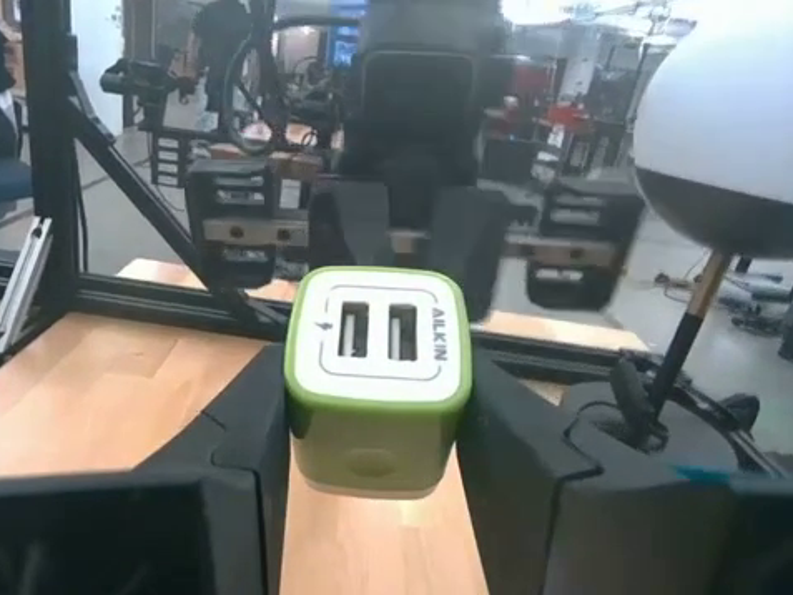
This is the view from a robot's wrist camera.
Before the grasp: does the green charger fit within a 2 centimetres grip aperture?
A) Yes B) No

B)

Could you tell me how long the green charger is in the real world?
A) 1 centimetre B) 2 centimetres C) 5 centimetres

C)

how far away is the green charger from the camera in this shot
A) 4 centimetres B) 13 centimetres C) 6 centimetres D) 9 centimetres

D)

